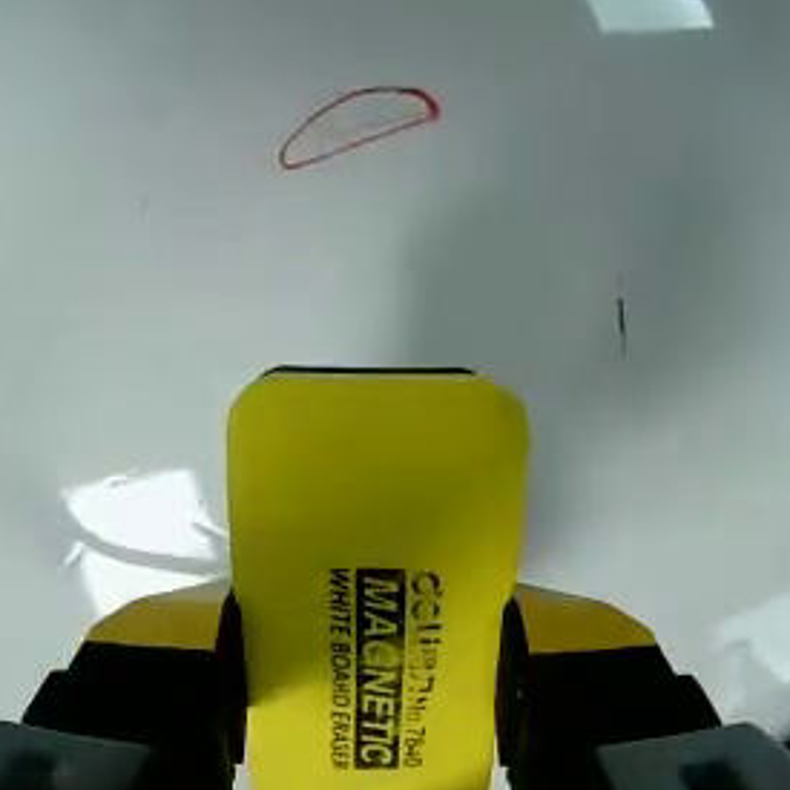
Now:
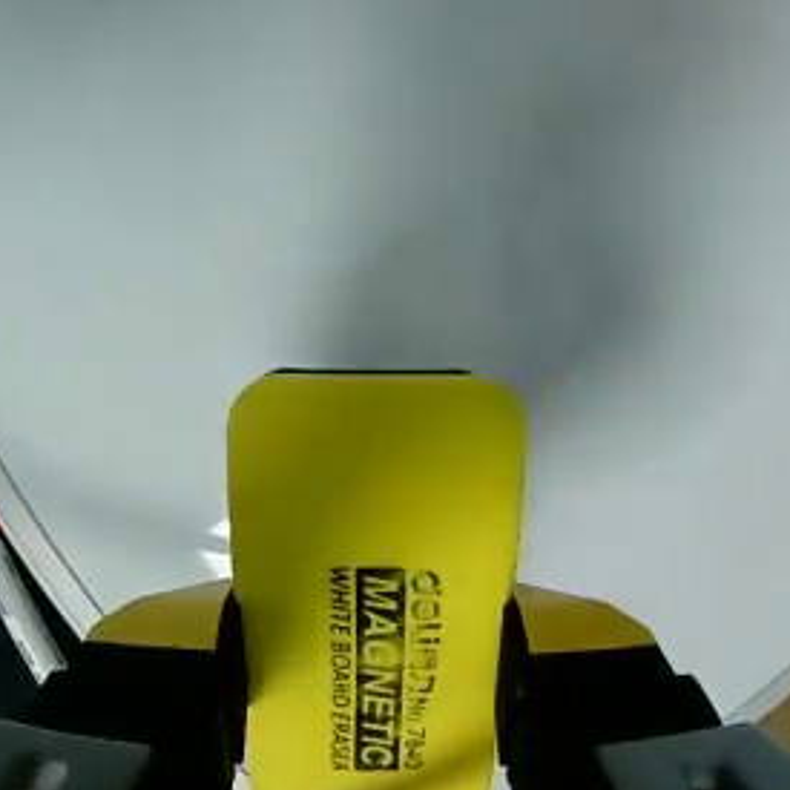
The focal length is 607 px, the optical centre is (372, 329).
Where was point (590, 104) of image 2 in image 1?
hidden
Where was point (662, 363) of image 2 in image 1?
out of view
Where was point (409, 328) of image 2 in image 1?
out of view
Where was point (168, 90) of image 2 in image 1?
out of view
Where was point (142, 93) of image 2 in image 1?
out of view
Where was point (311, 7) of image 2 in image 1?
out of view
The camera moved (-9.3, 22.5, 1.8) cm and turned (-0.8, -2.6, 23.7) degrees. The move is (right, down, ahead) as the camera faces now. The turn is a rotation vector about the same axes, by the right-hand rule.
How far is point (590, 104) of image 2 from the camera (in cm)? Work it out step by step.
Match in image 1: hidden, so can't triangulate
Estimated depth ≈ 17.8 cm
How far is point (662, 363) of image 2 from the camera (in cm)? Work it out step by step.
Match in image 1: out of view, so can't triangulate
Estimated depth ≈ 17.9 cm
